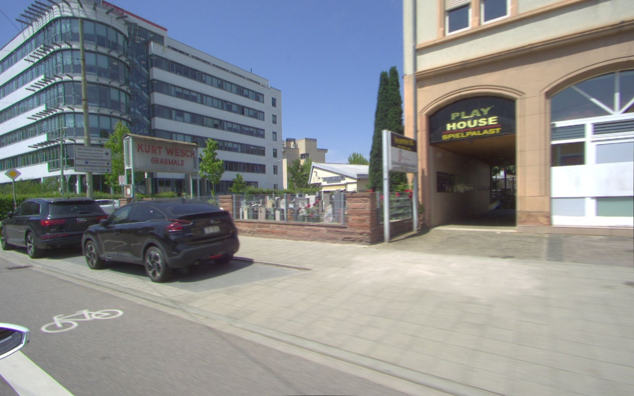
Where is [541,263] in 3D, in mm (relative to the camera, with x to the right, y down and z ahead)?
(4168, 1067, 6044)

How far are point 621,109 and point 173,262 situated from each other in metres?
10.8

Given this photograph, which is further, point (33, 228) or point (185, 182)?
point (185, 182)

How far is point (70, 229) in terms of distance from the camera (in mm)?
9446

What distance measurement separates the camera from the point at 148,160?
701 inches

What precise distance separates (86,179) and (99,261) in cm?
4032

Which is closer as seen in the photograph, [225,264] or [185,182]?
[225,264]

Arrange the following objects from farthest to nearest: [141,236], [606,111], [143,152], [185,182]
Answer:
1. [185,182]
2. [143,152]
3. [606,111]
4. [141,236]

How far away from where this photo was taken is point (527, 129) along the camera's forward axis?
349 inches

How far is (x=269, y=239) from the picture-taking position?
10457 millimetres

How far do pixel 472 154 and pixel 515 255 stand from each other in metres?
7.93

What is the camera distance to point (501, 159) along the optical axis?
15.1 metres

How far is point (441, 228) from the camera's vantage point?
424 inches

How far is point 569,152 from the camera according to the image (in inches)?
346

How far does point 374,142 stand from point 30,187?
118 ft

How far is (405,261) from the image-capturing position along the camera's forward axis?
672cm

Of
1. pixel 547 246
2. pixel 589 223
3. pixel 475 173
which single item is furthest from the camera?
pixel 475 173

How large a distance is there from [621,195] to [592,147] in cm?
131

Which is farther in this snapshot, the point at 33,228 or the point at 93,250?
the point at 33,228

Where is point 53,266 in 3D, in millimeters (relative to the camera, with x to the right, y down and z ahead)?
(-6674, 1522, 8189)

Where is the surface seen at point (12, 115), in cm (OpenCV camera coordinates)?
(-3956, -1104, 4211)

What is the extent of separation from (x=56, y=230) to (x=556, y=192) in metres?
14.0

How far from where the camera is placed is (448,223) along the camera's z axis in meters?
12.3
